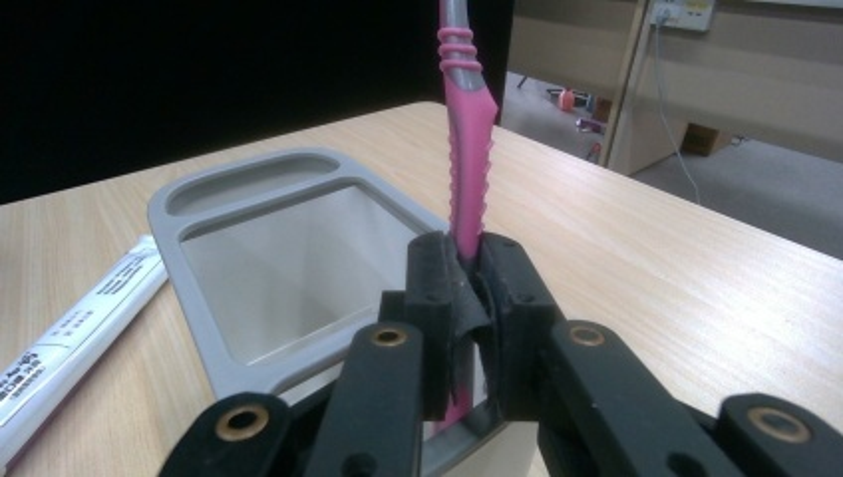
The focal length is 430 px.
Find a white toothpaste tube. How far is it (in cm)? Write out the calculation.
Location: (68, 328)
Edge pixels: (47, 331), (91, 368)
Apparent size = sqrt((91 - 47)^2 + (368 - 331)^2) = 57 px
True size: about 3.0 cm
Distance = focal length * true size / apparent size = 430 * 3.0 / 57 = 22.6 cm
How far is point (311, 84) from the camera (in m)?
0.77
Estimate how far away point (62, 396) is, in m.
0.20
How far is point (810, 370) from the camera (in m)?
0.23
